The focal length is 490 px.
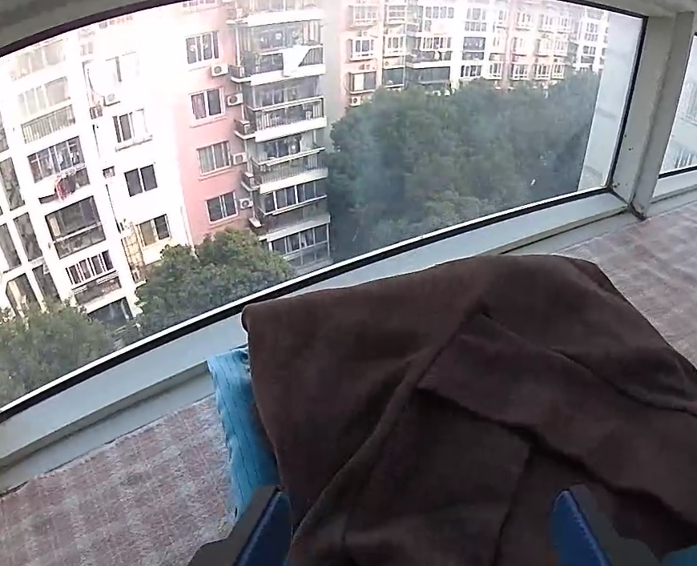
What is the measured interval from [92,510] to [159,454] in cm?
7.7

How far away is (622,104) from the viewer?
57.4cm

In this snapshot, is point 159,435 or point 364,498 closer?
point 364,498

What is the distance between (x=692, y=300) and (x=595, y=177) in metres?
0.244

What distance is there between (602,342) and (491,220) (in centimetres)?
39.0

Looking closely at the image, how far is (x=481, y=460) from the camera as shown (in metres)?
0.188

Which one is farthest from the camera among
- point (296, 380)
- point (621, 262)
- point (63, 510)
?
point (621, 262)

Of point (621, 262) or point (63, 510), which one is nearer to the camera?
point (63, 510)

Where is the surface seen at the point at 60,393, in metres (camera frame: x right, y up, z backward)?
(-0.280, -0.091, -0.407)

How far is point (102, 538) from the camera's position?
0.314 metres

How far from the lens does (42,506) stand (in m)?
0.334

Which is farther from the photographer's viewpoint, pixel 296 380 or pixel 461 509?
pixel 296 380

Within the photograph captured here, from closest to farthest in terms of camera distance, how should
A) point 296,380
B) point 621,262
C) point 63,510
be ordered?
1. point 296,380
2. point 63,510
3. point 621,262

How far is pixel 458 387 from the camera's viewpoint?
21.0 centimetres

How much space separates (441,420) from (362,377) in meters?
0.045

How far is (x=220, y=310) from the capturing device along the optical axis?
0.474 m

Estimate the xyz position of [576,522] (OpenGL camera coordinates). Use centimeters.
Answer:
(4.7, -5.0, -8.7)

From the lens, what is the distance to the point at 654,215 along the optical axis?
641 millimetres

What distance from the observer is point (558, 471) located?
18.5 cm

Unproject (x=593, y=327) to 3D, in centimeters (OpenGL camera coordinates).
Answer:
(13.3, -2.1, -24.5)

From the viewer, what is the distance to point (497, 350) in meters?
0.227

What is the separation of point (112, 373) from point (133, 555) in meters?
0.175

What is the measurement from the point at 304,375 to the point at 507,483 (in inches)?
4.25
